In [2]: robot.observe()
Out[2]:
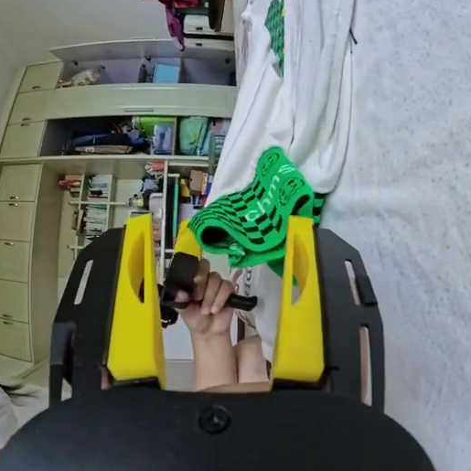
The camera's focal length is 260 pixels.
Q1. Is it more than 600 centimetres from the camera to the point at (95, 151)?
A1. no

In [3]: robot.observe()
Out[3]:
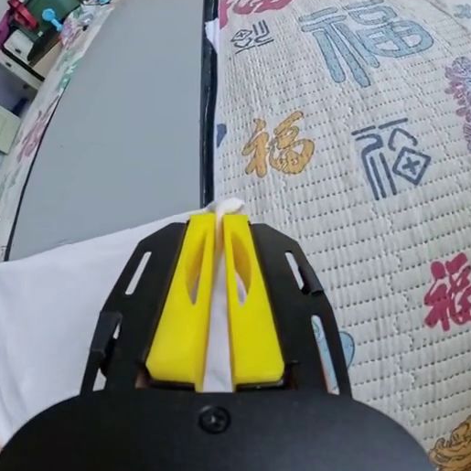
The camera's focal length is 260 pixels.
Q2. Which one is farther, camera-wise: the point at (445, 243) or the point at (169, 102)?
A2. the point at (169, 102)

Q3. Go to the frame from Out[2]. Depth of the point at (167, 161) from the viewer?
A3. approximately 310 centimetres

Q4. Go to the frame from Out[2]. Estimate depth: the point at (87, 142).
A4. approximately 299 centimetres

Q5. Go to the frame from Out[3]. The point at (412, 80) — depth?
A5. approximately 26 centimetres

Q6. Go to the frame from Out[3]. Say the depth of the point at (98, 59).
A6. approximately 66 centimetres

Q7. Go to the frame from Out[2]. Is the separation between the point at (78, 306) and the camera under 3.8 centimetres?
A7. no

